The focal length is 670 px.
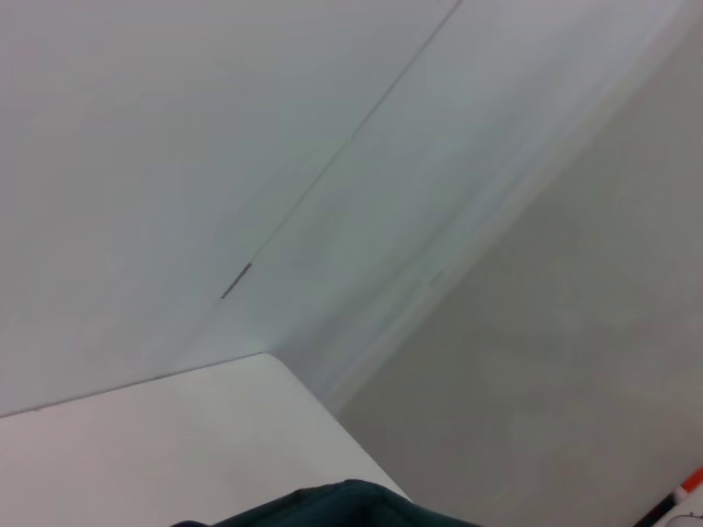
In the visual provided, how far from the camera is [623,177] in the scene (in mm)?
1547

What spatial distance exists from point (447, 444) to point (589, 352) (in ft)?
1.360

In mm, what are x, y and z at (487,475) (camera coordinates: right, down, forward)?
(354, 519, 1668)

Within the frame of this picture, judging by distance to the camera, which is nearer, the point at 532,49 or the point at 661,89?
the point at 532,49

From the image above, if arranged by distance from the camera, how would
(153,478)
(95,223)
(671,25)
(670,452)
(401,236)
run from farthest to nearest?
(670,452), (671,25), (401,236), (153,478), (95,223)

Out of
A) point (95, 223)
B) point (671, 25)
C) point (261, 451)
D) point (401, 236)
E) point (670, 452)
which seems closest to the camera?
point (95, 223)

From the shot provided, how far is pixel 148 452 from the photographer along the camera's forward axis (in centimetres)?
55.6

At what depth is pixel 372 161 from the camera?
631mm

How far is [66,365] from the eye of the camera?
19.34 inches

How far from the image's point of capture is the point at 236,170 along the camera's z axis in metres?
0.464

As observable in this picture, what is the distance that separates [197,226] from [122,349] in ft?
0.438

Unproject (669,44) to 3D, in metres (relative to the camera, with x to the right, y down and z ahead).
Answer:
(0.684, -0.469, 1.421)

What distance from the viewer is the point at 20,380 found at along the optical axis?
45.9 centimetres

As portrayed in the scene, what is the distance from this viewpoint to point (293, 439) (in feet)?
2.397

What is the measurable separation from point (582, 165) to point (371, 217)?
38.99 inches

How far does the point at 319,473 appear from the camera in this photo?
71.0cm

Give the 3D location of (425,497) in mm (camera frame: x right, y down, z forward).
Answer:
(208, 592, 1719)

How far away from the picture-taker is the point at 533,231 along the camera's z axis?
1.610 meters

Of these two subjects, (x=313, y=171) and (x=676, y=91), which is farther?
(x=676, y=91)

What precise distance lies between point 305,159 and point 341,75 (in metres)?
0.080

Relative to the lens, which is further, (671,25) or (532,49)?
(671,25)

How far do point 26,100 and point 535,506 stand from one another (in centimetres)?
161.2

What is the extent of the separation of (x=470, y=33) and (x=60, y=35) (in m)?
0.391
